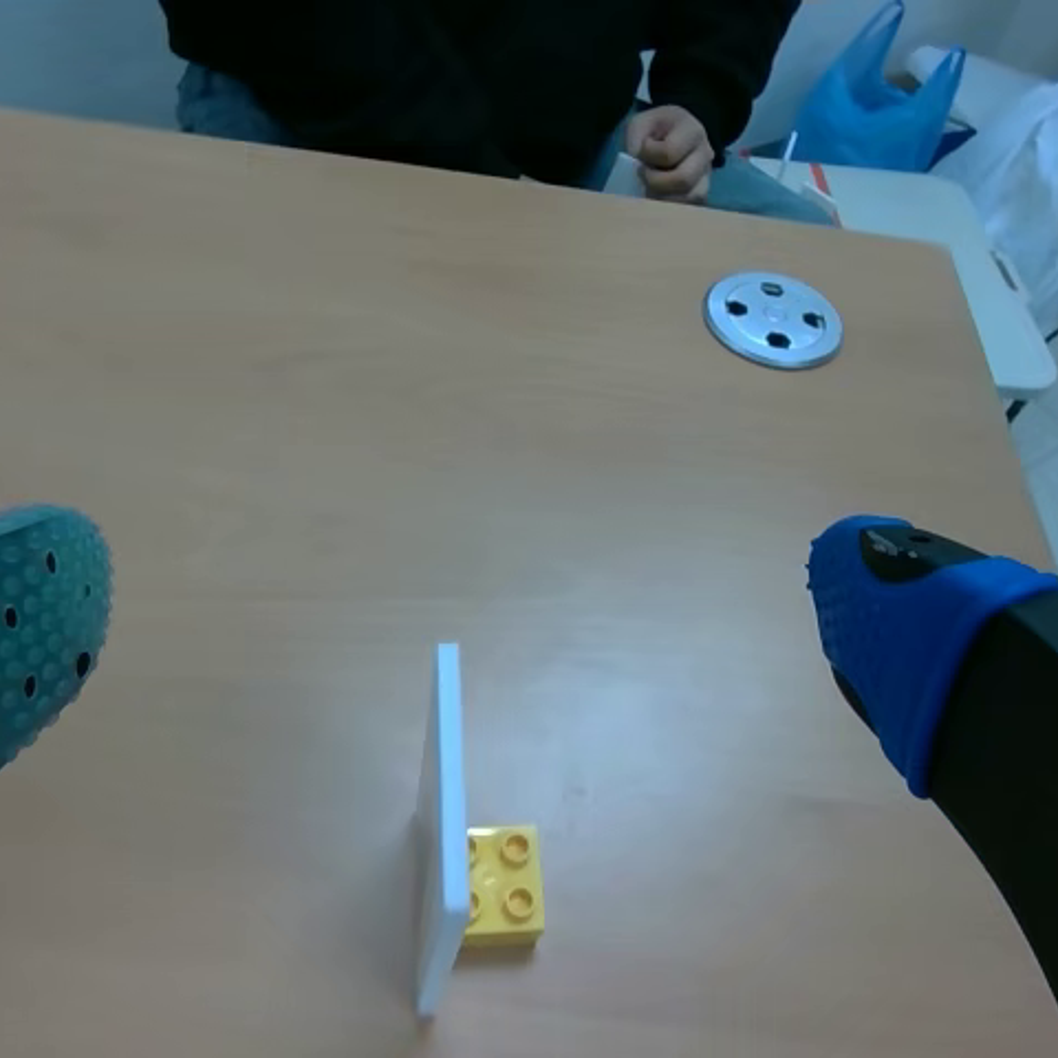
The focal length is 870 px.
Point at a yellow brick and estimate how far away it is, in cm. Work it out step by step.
Pixel: (501, 884)
Edges: (503, 827), (503, 946)
Size in the image = 946 - 827 = 119 px
True size ≈ 3.6 cm
Distance from the camera = focal length * true size / size in the image = 870 * 3.6 / 119 = 26.3 cm
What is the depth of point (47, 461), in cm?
36.7
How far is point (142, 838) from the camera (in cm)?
28.7
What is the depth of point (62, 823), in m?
0.286
